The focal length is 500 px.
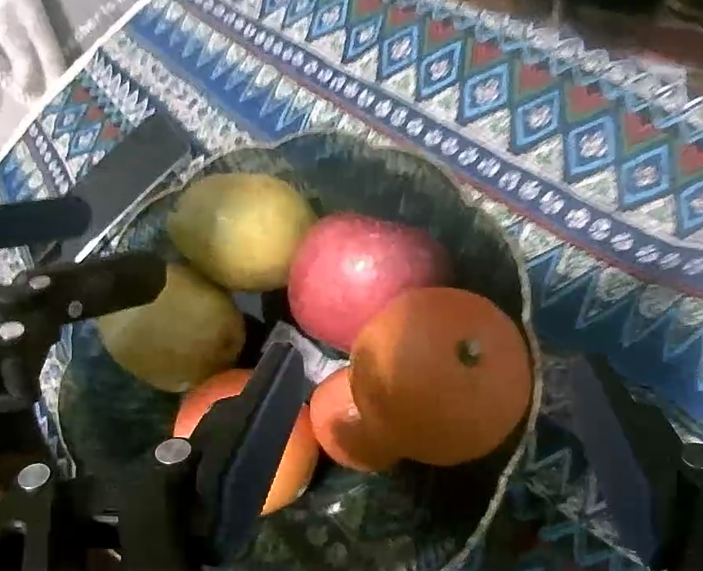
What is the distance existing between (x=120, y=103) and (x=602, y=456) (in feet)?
1.492

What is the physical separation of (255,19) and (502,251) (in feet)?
1.023

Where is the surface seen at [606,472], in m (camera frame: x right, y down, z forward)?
(0.046, 0.037, 0.082)

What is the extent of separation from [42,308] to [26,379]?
0.025 metres

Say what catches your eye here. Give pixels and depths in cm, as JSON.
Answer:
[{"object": "orange", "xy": [444, 372], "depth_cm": 15.6}]

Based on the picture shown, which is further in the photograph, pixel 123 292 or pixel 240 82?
pixel 240 82

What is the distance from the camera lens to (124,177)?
1.172ft

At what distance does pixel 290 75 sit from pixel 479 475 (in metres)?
0.299

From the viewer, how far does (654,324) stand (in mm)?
191

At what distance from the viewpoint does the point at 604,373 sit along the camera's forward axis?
9.4 centimetres

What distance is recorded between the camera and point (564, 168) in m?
0.248

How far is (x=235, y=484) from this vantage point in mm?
80

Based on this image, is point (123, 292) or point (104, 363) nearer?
point (123, 292)

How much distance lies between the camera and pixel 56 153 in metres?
0.406

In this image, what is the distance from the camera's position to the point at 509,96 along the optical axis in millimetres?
271

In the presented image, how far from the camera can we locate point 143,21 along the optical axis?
0.410 m

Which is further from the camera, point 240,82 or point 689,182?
point 240,82

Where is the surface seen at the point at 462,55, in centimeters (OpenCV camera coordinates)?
(6.7, -14.3, 28.7)
